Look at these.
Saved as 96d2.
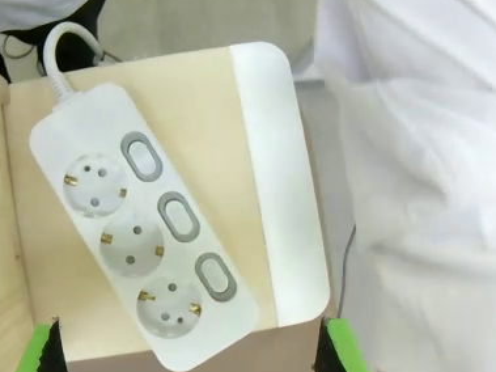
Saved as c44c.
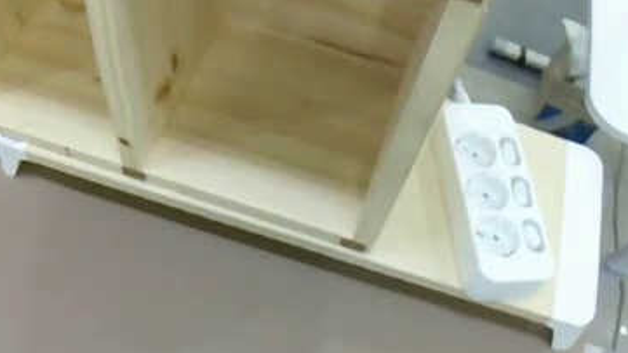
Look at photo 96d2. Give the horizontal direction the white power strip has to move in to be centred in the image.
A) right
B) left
A) right
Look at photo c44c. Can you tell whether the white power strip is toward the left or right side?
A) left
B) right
B) right
